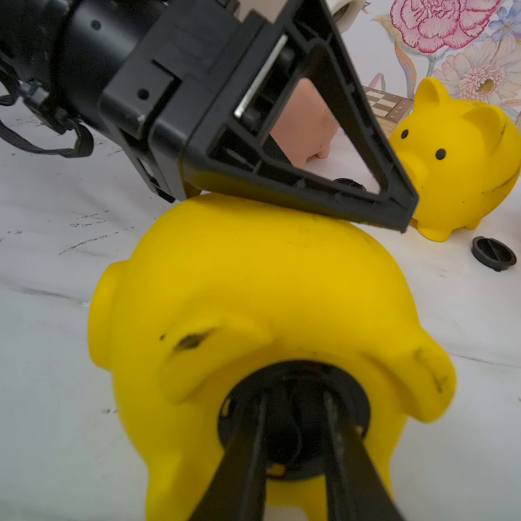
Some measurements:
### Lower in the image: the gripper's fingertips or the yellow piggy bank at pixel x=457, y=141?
the gripper's fingertips

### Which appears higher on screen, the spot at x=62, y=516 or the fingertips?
the fingertips

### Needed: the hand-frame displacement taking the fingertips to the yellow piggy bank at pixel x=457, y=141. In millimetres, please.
right by 120 mm / up by 39 mm / forward by 178 mm

